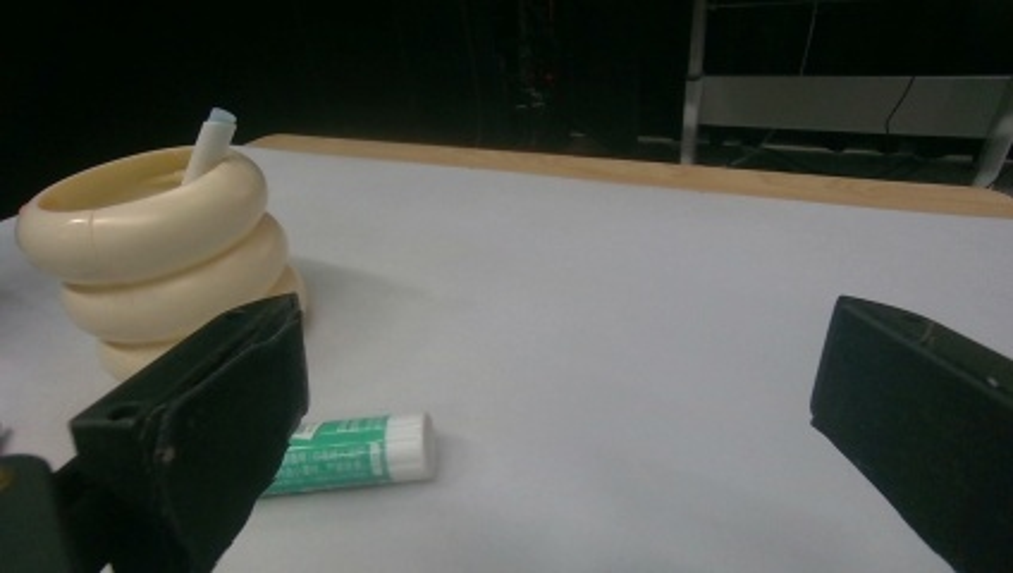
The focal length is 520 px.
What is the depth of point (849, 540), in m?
0.166
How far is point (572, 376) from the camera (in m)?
0.241
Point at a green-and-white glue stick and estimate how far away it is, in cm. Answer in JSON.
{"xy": [364, 450], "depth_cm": 19.1}
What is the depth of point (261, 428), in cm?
7.3
